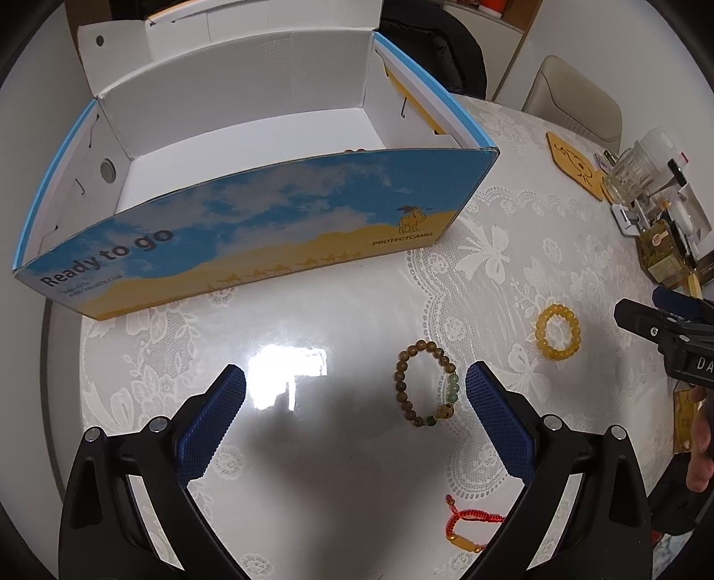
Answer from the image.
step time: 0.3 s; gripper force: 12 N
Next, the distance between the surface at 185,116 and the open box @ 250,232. In the real scene, the surface at 185,116 and the open box @ 250,232 are separated by 24.0cm, point to point.
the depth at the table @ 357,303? The camera is separated from the table @ 357,303 by 21.5cm.
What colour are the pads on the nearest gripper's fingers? Dark blue
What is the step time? The step time is 0.3 s.
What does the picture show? A robot gripper is over a table with a lace-patterned cover, where there are beaded bracelets, a red cord bracelet and an open cardboard box.
